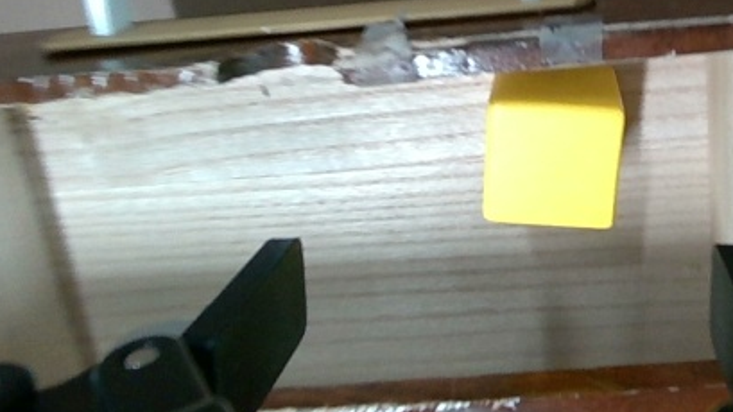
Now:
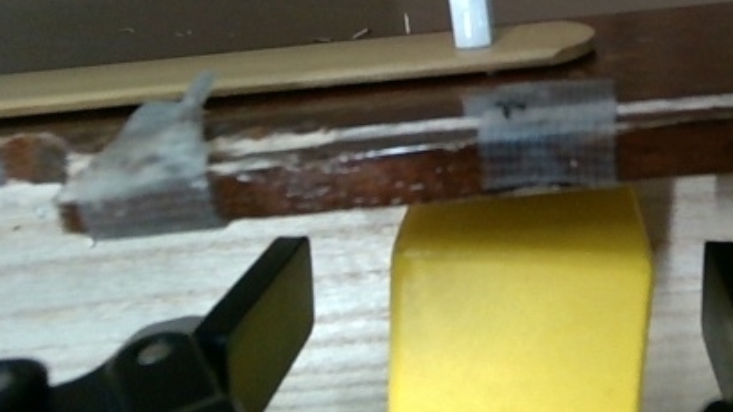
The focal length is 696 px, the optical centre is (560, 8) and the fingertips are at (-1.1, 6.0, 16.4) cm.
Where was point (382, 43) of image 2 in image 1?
out of view
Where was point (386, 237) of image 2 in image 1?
[471, 112]
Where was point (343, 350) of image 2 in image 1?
[442, 182]
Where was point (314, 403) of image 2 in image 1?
[424, 215]
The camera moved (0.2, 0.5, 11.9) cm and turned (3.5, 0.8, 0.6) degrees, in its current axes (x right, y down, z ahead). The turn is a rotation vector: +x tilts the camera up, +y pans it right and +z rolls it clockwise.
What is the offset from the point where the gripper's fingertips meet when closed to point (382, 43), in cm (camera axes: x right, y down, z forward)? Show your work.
Same point in image 1: out of view, so can't triangulate
Depth ≈ 14.6 cm
Right of the camera = (x - centre x) * depth / focal length = (382 - 560) * 14.6 / 696 = -3.7 cm
Down from the camera = (y - centre y) * depth / focal length = (43 - 8) * 14.6 / 696 = 0.7 cm
From the fingertips = (right, down, depth) - fingertips = (-3.7, 0.7, 14.6) - (-1.1, 6.0, 16.4) = (-2.6, -5.3, -1.8) cm
Between the fingers? no
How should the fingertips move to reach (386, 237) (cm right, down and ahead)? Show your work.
Same point in image 1: (471, 112)
Lens distortion: small
With the camera's turn undone = (471, 112) rotated by (-3.5, -0.8, -0.6) degrees = (461, 157)
Disparity in y = 157 - 237 = -80 px
Pixels from centre = 157 - 8 = 149 px
Depth = (focal length * move down - pixels from centre * move ahead) / disparity = (696 * 0.5 - 149 * 11.9) / (-80) = (348 - 1773.1) / (-80) = -1425.1 / (-80) = 17.8 cm
Right of the camera = (x - centre x) * depth / focal length = (386 - 560) * 17.8 / 696 = -4.5 cm
Down from the camera = (y - centre y) * depth / focal length = (237 - 8) * 17.8 / 696 = 5.9 cm
From the fingertips = (right, down, depth) - fingertips = (-4.5, 5.9, 17.8) - (-1.1, 6.0, 16.4) = (-3.4, -0.1, 1.4) cm
Between the fingers? maybe
